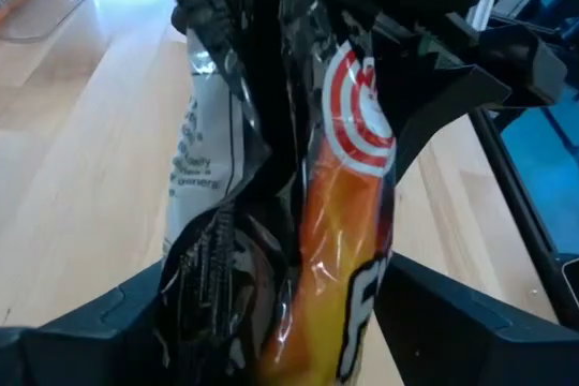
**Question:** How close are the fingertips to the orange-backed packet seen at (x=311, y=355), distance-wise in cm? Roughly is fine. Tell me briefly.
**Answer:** 4 cm, roughly.

